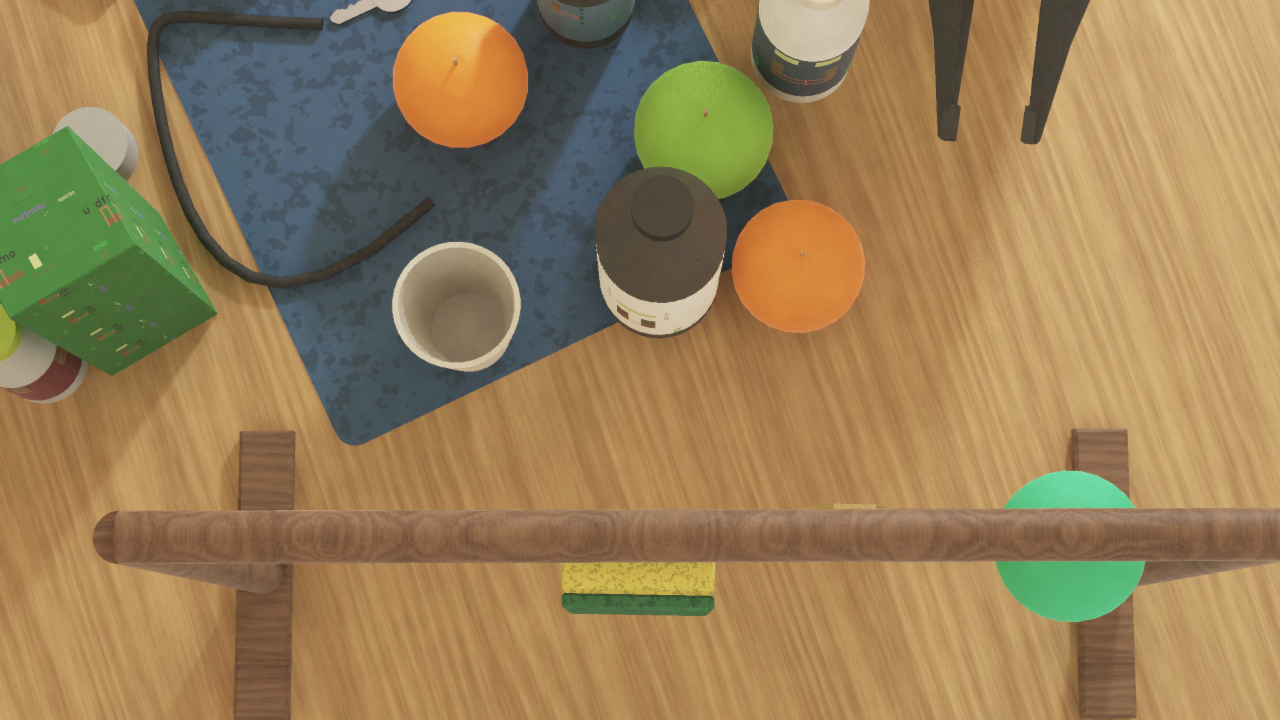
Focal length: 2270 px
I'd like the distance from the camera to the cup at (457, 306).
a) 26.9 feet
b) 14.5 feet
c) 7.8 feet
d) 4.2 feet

d) 4.2 feet

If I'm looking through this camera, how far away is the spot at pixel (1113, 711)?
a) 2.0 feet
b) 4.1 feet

b) 4.1 feet

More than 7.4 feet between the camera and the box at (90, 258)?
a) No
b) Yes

a) No

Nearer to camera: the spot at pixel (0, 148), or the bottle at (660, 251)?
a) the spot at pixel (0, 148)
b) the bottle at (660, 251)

b) the bottle at (660, 251)

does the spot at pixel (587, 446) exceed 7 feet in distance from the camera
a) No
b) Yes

a) No

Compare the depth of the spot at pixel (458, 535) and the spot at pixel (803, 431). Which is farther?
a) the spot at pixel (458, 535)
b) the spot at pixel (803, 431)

b) the spot at pixel (803, 431)

